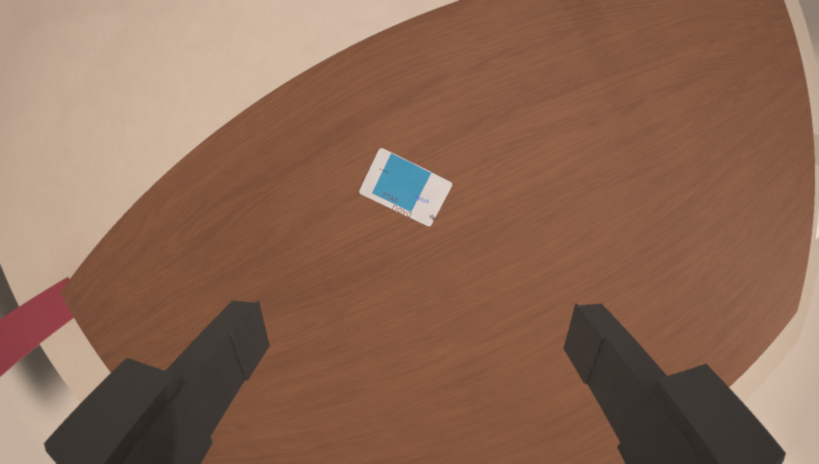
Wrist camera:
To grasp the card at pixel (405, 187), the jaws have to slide left.
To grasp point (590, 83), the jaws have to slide right.
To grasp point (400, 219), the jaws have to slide left.
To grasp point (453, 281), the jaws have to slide right.
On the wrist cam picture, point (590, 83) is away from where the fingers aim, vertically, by 13.4 centimetres up.
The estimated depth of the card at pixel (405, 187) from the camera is 33.4 centimetres.
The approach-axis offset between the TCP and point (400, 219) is 25.1 centimetres.
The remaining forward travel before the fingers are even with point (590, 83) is 26.2 centimetres.
